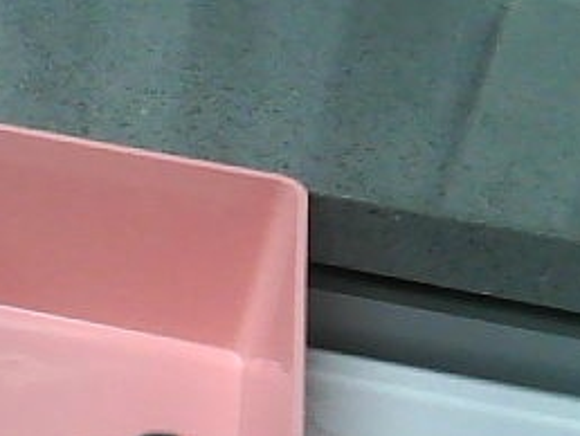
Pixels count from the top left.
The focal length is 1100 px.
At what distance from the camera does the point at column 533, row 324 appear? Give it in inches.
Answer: about 22.8 inches
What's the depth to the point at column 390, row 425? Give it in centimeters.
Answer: about 54.7 centimeters
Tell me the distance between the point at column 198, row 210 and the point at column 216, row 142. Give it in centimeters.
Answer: about 5.0 centimeters
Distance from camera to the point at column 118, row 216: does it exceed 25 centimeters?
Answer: yes
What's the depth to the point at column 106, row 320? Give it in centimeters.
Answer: about 55.0 centimeters
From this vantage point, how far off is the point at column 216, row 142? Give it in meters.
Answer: about 0.553 meters
